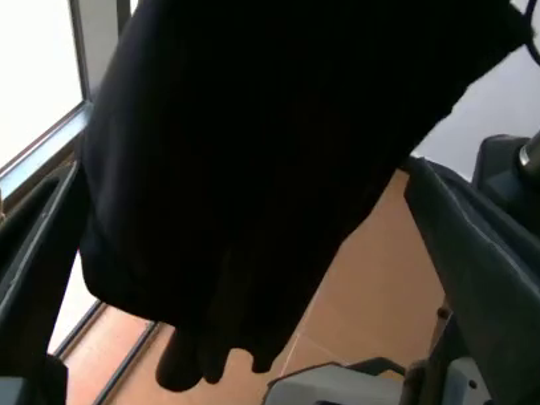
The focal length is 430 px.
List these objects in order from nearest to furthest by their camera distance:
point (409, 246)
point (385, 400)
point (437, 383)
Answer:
point (437, 383)
point (385, 400)
point (409, 246)

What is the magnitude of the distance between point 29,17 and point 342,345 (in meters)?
1.32

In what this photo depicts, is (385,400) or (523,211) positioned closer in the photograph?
(523,211)

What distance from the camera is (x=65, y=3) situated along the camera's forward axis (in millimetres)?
1226

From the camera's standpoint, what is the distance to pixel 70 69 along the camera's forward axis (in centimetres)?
140.1

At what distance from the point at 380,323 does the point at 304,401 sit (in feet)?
1.61

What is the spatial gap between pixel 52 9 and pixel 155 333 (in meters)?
1.00

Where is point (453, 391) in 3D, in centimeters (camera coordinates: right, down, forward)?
(17.3, 18.0, 43.7)

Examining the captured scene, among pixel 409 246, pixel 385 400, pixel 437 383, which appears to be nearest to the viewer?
pixel 437 383

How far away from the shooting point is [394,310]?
1391 mm

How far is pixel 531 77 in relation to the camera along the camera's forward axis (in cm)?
133.5

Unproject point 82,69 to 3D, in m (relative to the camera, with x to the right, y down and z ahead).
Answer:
(-0.647, -0.459, 1.405)

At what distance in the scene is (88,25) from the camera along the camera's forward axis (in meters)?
1.27

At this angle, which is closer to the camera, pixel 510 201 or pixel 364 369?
pixel 510 201

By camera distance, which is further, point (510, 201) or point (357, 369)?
point (357, 369)

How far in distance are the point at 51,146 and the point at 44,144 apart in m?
0.03

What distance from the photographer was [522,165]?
0.57m

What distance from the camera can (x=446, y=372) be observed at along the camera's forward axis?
1.499ft

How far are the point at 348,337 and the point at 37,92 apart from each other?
1252 millimetres

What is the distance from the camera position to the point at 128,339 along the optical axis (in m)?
1.14

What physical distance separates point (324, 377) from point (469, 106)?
1.00 metres

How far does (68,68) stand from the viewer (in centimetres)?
138.7

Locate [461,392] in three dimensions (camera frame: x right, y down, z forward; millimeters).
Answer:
(178, 180, 433)
